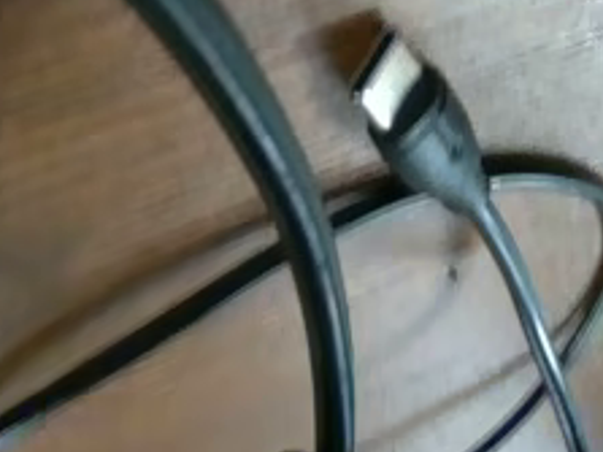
Query: Which is the closer of the two, the surface at 393,380 or the surface at 596,412?
Result: The surface at 393,380
Query: depth from camera for the surface at 333,44
Result: 8 cm
Query: From where this photo was taken, how far away is the surface at 85,263?
Result: 10 cm
Query: the camera and the surface at 1,345 less than 8 cm apart?
Result: Nope
Query: Is the surface at 150,331 in excess of 20 cm from the lens?
Result: Nope
Query: How far is the surface at 336,209 from me, looking through this camera?
Result: 11 cm
